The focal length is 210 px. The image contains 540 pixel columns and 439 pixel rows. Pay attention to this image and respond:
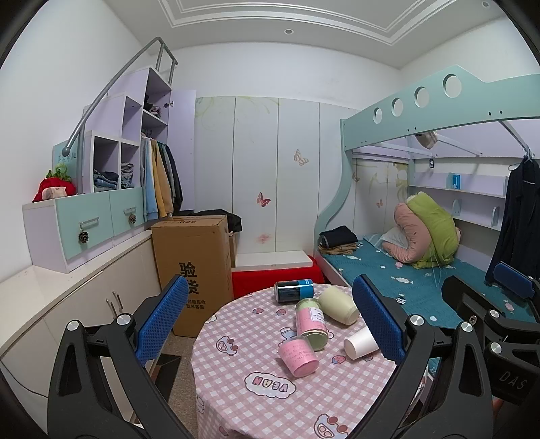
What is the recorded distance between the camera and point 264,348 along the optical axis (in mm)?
395

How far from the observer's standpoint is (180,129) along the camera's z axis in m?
1.56

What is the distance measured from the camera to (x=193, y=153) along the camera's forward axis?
1.64 m

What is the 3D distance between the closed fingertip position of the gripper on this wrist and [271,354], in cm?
35.8

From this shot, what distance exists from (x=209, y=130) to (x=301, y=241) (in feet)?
4.35

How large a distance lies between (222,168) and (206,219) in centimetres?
66.9

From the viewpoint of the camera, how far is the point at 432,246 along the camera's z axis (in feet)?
3.95

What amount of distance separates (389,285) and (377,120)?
113.8 cm

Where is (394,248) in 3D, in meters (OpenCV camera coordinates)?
(1.045, 0.259, 1.516)

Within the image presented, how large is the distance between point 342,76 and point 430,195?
1.51m

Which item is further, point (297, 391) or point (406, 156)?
point (406, 156)

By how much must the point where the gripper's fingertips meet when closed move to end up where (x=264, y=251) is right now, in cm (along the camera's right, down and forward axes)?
(-5.9, 28.0, 177.6)

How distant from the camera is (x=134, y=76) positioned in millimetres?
989

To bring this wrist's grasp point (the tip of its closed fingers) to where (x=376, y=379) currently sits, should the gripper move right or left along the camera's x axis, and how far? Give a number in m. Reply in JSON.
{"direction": "right", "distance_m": 0.202}

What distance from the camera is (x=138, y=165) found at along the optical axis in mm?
1117

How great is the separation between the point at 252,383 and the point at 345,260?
138.5 centimetres

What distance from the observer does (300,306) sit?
471 mm

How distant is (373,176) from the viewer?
74.33 inches

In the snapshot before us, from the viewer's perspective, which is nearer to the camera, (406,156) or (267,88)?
(267,88)

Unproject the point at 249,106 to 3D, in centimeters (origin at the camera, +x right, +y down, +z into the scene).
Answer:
(-19.1, -99.5, 167.3)

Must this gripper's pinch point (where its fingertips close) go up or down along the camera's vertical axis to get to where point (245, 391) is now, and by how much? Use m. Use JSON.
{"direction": "down", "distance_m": 0.278}

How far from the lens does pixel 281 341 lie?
1.369 ft

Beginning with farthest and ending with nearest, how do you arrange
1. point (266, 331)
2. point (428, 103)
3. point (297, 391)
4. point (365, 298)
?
1. point (428, 103)
2. point (266, 331)
3. point (297, 391)
4. point (365, 298)

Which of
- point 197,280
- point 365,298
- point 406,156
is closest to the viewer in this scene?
point 365,298

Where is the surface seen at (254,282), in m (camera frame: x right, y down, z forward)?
(-0.124, 0.497, 1.530)

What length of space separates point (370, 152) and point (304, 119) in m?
0.72

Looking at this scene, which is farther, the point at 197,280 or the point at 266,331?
the point at 197,280
